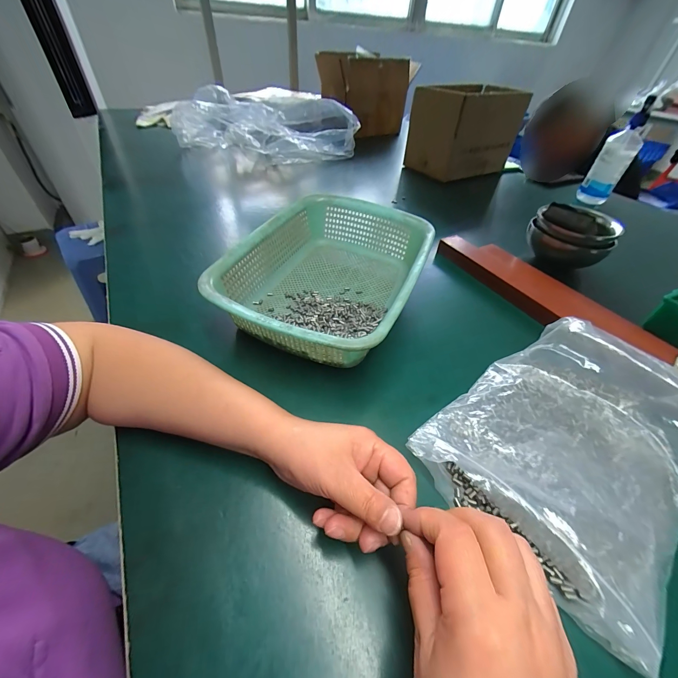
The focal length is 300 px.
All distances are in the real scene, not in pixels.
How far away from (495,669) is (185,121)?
1.282 meters

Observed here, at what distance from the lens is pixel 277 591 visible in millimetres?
208

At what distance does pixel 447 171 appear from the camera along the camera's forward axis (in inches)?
32.40

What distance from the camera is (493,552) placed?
151 mm

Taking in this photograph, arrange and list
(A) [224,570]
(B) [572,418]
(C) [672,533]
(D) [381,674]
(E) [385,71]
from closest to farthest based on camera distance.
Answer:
(D) [381,674] → (A) [224,570] → (C) [672,533] → (B) [572,418] → (E) [385,71]

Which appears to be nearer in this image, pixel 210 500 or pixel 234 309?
pixel 210 500

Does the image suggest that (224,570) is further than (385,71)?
No

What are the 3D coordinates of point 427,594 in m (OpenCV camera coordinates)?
(0.048, 0.137, 0.163)

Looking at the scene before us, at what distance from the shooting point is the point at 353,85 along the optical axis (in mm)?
1029

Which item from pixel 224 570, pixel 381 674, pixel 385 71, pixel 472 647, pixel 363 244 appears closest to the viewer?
pixel 472 647

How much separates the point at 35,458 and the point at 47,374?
1133 millimetres

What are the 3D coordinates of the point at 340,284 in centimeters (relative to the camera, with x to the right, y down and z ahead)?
(0.2, -8.4, 47.1)

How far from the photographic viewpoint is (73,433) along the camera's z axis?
1063 mm

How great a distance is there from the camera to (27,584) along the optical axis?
19.1 cm

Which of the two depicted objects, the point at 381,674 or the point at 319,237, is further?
the point at 319,237

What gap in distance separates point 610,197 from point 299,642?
1079 mm

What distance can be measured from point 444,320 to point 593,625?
45.5cm

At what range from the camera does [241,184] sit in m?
0.959

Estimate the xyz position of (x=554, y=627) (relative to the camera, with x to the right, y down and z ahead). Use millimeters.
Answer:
(99, 133, 140)

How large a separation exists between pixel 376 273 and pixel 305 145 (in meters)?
0.637

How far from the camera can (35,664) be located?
0.169m

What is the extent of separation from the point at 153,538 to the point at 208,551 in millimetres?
44

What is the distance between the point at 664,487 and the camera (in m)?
0.259
